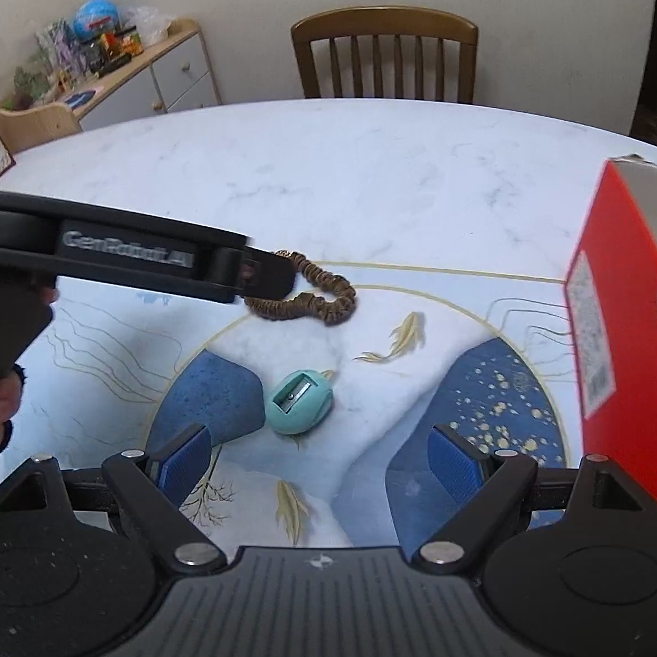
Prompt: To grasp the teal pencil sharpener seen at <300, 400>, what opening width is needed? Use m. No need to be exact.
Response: 0.04 m

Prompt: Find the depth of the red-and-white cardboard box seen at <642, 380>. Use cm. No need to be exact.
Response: 14 cm

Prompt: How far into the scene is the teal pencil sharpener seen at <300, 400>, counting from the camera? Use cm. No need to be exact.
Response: 22 cm

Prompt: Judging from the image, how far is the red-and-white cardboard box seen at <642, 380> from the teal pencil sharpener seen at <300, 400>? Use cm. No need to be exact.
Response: 17 cm

